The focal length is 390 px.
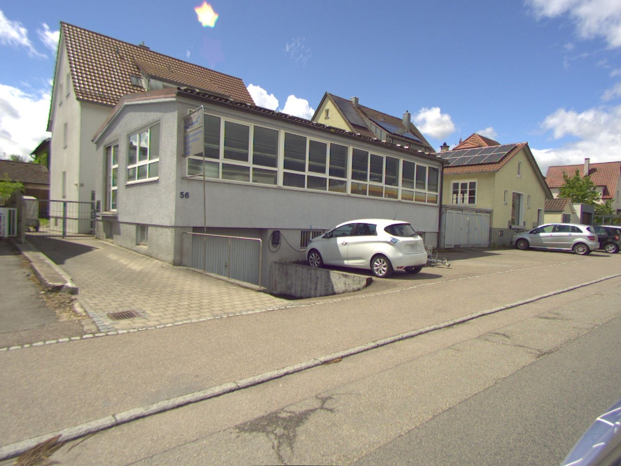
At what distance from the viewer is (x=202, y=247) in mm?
11491

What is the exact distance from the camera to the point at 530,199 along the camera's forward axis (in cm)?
2667

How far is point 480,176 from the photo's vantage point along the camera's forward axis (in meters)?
23.5

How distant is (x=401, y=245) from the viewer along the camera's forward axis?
10.3 m

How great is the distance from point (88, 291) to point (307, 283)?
239 inches

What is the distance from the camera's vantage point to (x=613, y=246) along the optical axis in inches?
917

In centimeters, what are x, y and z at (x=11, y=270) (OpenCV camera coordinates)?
(-597, 71, 755)

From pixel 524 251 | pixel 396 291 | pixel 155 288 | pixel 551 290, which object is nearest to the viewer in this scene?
pixel 155 288

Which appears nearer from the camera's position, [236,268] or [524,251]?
[236,268]

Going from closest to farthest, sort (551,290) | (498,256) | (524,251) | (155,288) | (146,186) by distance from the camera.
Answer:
(155,288) < (551,290) < (146,186) < (498,256) < (524,251)

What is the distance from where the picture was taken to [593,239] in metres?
20.3

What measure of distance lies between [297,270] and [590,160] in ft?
201

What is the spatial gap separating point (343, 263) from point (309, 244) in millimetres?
1661

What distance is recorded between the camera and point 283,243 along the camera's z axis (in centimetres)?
1305

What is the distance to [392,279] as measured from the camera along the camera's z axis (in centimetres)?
984

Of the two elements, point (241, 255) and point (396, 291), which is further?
point (241, 255)

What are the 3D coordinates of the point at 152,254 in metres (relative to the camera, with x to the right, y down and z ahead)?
(-4.90, 0.63, 11.81)

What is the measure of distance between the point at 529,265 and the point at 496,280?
4.04m

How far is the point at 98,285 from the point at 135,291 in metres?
0.99

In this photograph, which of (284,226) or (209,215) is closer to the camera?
(209,215)

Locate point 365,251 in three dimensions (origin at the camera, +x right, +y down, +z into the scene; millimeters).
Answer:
(1536, 480, 10819)

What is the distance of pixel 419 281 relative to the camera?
9.52 metres

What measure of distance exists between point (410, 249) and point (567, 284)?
4.23 m
